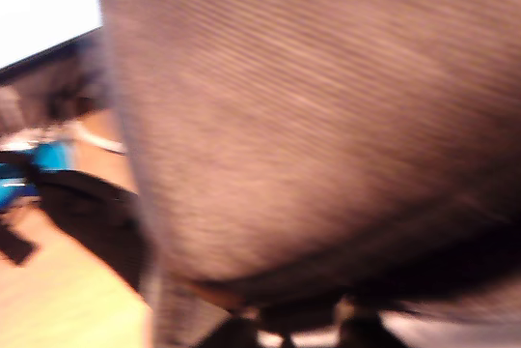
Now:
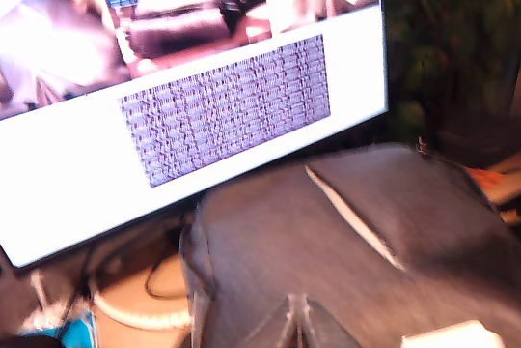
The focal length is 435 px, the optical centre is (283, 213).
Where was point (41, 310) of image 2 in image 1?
[16, 132]
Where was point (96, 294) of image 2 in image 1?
[73, 119]
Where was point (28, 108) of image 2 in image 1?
out of view
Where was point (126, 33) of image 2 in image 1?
out of view
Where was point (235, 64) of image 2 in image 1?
out of view
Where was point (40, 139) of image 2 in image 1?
out of view
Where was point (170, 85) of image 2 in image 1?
out of view
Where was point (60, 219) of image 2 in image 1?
[8, 26]
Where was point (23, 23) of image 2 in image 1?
out of view
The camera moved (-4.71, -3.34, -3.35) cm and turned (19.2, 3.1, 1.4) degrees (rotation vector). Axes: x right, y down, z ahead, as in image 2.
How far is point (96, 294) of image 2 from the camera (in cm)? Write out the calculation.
Same point in image 1: (73, 119)
Lens distortion: small
Without the rotation = (73, 119) rotated by (-19.2, -3.1, -1.4) degrees = (46, 271)
Parallax in x = 46 - 96 = -50 px
Pixels from centre = 46 - 283 = -237 px
Depth = (focal length * move right - pixels from centre * move ahead) / parallax = (435 * (-4.71) - (-237) * (-3.35)) / (-50) = (-2048.85 - 793.95) / (-50) = -2842.8 / (-50) = 56.9 cm
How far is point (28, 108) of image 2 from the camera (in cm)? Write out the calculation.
Same point in image 1: out of view, so can't triangulate
Estimated depth ~ 40.6 cm
